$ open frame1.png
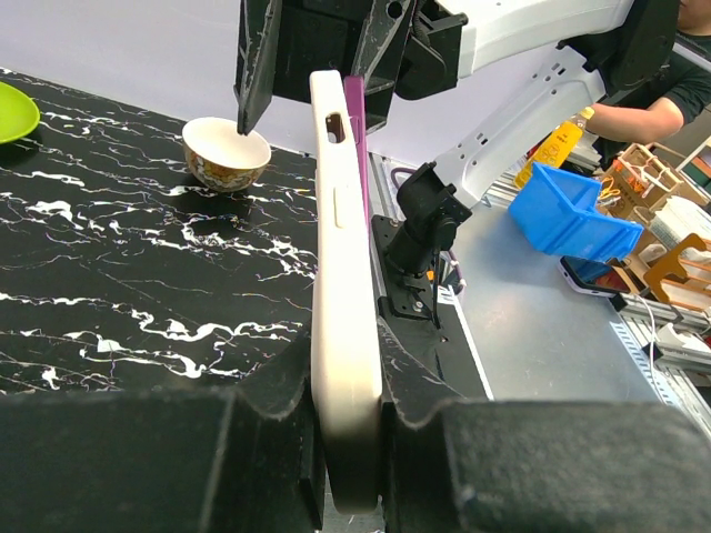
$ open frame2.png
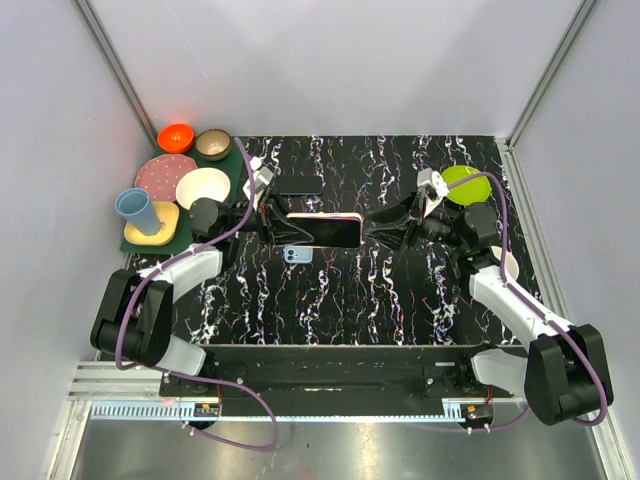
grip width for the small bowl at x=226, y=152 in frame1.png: 11.1 cm
